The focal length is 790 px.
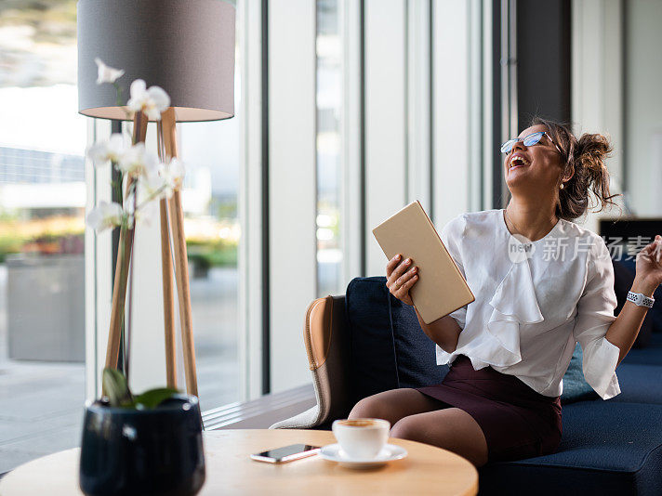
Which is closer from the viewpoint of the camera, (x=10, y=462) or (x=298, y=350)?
(x=10, y=462)

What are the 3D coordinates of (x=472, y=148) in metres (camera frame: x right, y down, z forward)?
(0.89, -0.63, 4.93)

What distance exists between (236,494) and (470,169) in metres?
3.95

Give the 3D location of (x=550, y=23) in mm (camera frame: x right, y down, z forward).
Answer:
(1351, -1379, 4817)

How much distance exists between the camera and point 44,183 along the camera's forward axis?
7.30ft

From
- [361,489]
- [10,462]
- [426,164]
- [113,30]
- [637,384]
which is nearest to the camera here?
[361,489]

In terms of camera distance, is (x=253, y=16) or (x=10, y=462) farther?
(x=253, y=16)

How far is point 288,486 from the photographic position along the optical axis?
1.17 meters

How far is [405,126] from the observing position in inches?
163

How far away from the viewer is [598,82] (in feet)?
26.9

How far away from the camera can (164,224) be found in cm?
178

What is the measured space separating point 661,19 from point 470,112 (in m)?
4.92

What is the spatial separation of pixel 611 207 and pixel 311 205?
1.34m

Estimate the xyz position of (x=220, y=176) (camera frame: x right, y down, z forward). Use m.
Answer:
(-0.41, -0.27, 2.93)

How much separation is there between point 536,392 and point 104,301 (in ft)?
4.10

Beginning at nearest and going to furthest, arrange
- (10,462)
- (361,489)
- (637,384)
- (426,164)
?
(361,489) < (10,462) < (637,384) < (426,164)

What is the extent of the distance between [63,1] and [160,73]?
0.79 m

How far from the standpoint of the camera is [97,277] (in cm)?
232

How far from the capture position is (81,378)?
233 cm

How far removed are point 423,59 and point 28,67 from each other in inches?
106

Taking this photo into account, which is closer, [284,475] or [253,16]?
[284,475]

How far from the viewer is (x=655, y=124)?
8.58 meters

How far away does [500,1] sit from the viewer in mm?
4845
